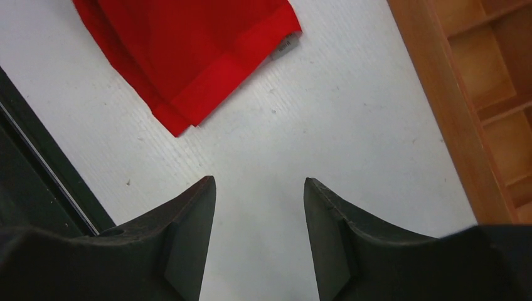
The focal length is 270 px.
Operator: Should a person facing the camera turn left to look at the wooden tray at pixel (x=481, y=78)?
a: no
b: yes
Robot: b
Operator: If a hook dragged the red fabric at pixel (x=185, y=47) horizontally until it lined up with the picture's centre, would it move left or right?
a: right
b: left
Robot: a
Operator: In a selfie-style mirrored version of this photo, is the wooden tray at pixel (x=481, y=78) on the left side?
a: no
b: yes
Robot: b
